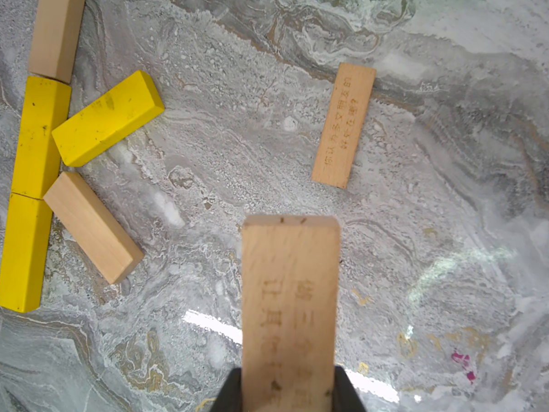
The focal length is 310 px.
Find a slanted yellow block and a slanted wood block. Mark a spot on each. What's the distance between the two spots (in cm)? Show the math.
Slanted yellow block: pixel (107, 119), depth ≈ 23.6 cm
Slanted wood block: pixel (93, 226), depth ≈ 24.1 cm
Offset across the image ≈ 7.8 cm
Depth offset = 24.1 - 23.6 = 0.5 cm
Straight-line distance = sqrt(offset across the image^2 + depth offset^2) = sqrt(7.8^2 + 0.5^2) = 7.8 cm
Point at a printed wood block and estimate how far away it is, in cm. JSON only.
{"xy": [287, 302], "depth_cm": 7.8}
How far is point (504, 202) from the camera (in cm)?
19.9
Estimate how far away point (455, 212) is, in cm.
20.5
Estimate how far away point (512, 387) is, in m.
0.201
